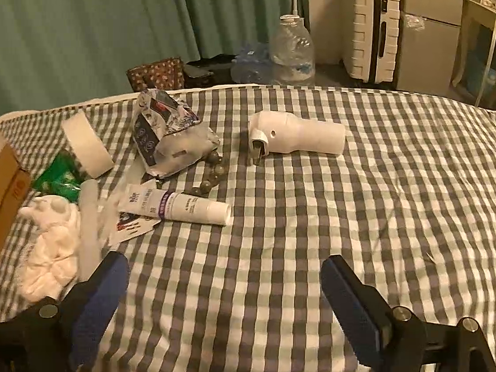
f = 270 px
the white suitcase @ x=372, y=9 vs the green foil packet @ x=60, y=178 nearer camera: The green foil packet
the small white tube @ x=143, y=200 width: 26 millimetres
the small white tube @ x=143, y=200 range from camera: 256 millimetres
